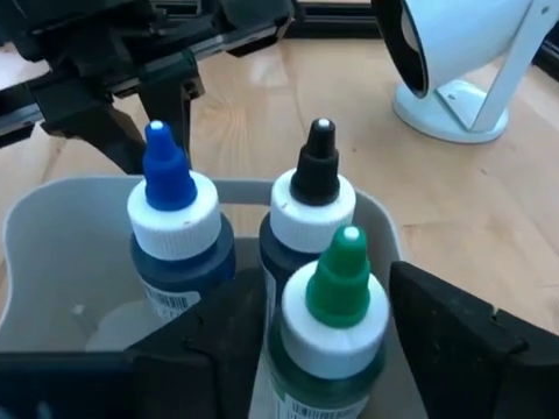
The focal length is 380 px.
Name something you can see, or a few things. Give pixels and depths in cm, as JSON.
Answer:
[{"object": "green-tipped bottle", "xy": [338, 292], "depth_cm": 8.1}, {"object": "blue-tipped food coloring bottle", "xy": [169, 227], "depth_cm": 10.7}]

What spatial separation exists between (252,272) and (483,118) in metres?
0.274

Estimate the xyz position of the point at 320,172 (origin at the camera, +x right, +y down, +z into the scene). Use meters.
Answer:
(0.012, -0.010, 0.107)

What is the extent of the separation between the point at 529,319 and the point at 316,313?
0.572 feet

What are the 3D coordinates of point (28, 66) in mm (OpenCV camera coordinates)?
(-245, -140, 375)

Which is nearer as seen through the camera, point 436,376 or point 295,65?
point 436,376

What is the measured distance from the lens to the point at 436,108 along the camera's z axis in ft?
1.076

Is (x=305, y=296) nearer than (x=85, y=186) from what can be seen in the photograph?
Yes

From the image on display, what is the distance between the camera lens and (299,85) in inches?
14.69

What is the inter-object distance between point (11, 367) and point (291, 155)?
26.6 centimetres

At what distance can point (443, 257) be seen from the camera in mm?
228

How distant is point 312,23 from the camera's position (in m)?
0.449

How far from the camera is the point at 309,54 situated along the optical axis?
42.3cm

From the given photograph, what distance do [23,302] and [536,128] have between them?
0.398 metres

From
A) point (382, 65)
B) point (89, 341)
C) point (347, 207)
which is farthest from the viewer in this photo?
point (382, 65)

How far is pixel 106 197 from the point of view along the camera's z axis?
0.155m

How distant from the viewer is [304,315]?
0.292 feet

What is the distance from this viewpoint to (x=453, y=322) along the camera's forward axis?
7.1cm
